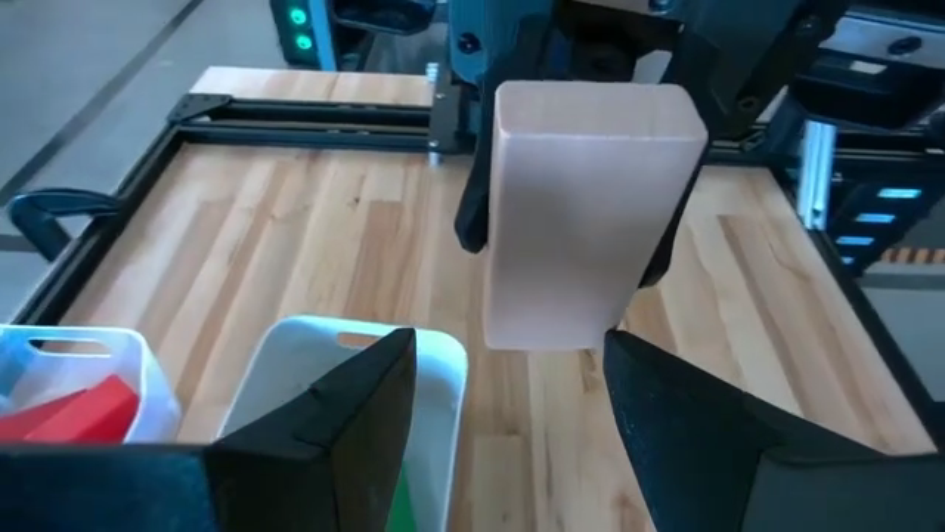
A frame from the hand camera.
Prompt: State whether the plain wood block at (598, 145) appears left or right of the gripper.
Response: Right.

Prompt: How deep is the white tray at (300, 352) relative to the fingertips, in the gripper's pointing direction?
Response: 21 cm.

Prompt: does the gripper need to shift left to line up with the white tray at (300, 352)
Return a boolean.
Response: True

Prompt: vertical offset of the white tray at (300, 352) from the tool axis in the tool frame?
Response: Down 12 cm.

